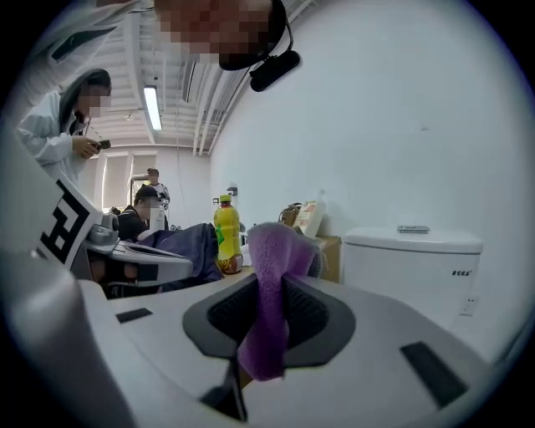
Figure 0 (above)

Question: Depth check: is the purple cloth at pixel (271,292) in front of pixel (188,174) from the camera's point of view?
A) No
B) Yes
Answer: B)

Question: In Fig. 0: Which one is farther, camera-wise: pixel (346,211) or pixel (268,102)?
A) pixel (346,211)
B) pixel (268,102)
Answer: B)

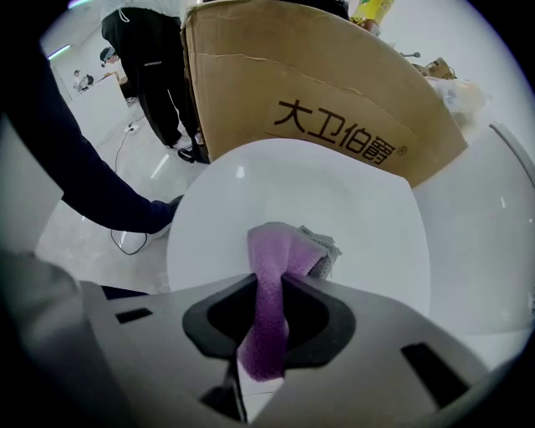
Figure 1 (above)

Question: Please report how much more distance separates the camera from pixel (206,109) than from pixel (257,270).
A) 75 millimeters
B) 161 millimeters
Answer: B)

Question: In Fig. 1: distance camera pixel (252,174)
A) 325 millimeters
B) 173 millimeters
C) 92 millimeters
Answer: B)

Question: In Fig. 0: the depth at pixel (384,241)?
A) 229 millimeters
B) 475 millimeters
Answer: A)

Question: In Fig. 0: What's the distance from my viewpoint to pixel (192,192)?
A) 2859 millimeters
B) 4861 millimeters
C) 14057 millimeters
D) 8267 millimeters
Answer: A)

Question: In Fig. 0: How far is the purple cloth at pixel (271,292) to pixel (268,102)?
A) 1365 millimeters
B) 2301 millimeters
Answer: A)

